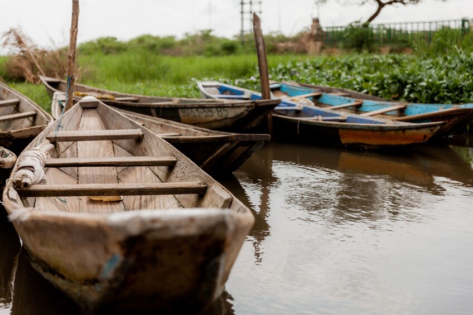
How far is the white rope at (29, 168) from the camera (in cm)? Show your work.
Opposite edges: (29, 149), (29, 187)
Real span: about 23.0 cm
Apparent span = 187 - 149 = 38 px
Focal length: about 520 px
Depth = focal length * real span / apparent span = 520 * 23.0 / 38 = 314.7 cm
